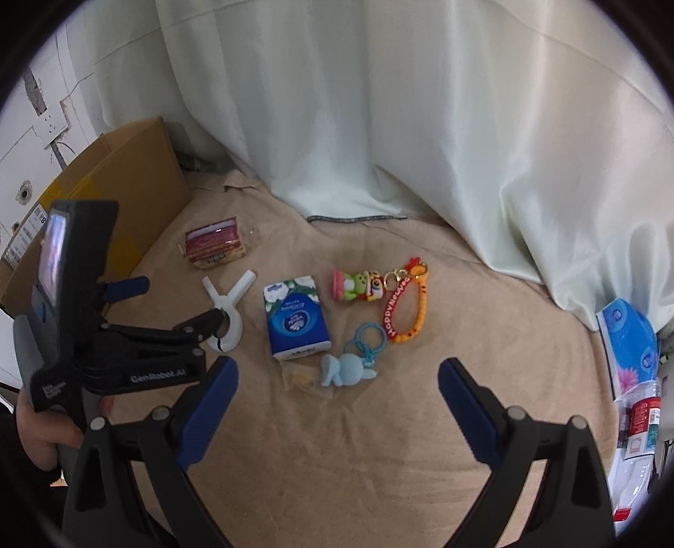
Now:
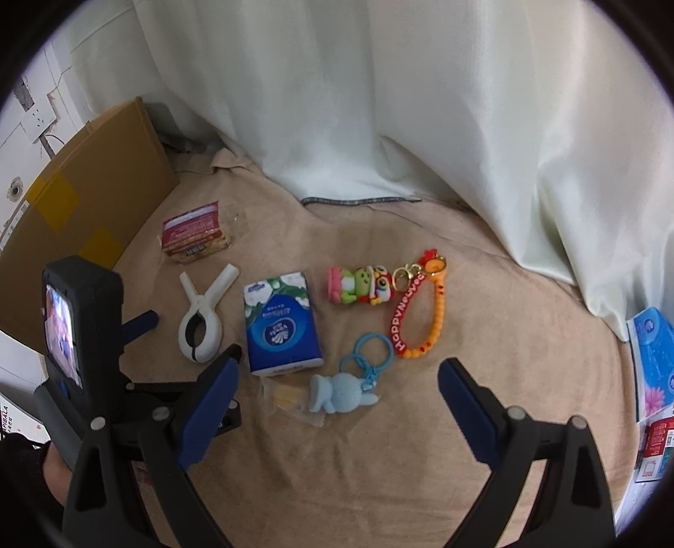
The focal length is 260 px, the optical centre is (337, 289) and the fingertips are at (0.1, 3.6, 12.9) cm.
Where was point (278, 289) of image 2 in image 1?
[293, 288]
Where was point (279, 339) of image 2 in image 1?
[296, 327]
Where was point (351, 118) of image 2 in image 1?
[350, 150]
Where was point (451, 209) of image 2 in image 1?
[432, 225]
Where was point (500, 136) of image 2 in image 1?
[467, 167]
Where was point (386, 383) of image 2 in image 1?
[382, 362]
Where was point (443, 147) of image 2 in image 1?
[423, 176]
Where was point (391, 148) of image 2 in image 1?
[382, 175]
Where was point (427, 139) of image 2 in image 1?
[411, 170]
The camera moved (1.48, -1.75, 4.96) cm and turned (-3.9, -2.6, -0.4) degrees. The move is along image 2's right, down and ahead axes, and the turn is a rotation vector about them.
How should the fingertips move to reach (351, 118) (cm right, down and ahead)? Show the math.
Same point in image 1: (350, 150)
Lens distortion: too large to triangulate
Depth ~ 22.6 cm
Right of the camera ~ 1.5 cm
Down from the camera ~ -17.7 cm
Offset = (right, down, depth) - fingertips = (1.5, -17.7, 22.6) - (0.1, 3.6, 12.9) = (1.4, -21.3, 9.7) cm
Would closing now pinch that exact spot? no
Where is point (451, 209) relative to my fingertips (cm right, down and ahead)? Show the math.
Same point in image 1: (432, 225)
Lens distortion: too large to triangulate
Depth ~ 23.9 cm
Right of the camera ~ 11.7 cm
Down from the camera ~ -8.2 cm
Offset = (right, down, depth) - fingertips = (11.7, -8.2, 23.9) - (0.1, 3.6, 12.9) = (11.6, -11.8, 11.0) cm
Would closing now pinch that exact spot? no
